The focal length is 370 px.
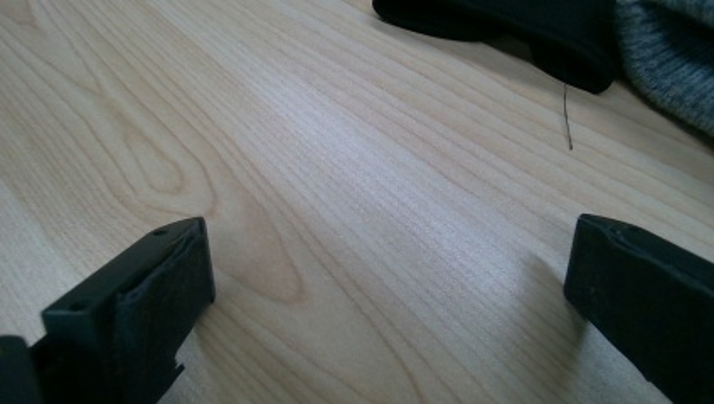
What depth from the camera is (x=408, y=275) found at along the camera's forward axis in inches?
3.90

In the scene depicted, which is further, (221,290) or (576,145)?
(576,145)

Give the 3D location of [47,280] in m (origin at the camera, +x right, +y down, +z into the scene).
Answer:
(-0.082, 0.021, 0.097)

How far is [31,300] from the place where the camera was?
0.09 m

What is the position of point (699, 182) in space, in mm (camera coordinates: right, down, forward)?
(106, -6, 113)

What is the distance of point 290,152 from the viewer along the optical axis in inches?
4.59

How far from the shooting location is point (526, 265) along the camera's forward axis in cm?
10.1

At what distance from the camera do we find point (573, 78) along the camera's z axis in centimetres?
12.7

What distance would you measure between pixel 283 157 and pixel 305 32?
58mm

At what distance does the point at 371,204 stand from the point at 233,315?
0.158 ft

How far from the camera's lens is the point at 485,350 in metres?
0.09

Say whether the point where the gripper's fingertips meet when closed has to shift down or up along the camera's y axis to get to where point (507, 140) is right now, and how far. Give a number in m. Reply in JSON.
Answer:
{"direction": "up", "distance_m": 0.027}

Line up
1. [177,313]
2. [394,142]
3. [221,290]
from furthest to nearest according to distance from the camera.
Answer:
1. [394,142]
2. [221,290]
3. [177,313]

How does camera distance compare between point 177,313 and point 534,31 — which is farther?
point 534,31

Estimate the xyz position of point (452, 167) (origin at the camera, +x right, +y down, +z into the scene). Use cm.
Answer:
(3.0, -1.1, 11.5)

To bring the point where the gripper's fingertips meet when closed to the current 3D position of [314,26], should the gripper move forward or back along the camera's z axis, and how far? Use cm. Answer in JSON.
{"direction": "forward", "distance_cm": 3.1}

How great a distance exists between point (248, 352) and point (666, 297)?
8.6 cm

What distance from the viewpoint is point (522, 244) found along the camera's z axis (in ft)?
0.34

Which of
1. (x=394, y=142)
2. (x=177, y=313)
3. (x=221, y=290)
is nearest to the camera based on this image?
(x=177, y=313)

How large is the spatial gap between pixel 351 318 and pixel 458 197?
0.157ft

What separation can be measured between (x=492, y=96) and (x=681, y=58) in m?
0.06

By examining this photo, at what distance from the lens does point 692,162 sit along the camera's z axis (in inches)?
4.57

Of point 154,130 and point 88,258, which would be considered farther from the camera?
point 154,130

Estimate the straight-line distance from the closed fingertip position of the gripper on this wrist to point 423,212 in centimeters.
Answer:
1.2

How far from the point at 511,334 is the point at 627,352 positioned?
27mm

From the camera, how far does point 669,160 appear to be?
4.59 inches

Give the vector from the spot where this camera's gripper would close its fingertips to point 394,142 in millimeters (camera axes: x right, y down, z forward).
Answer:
(4, -26, 7)
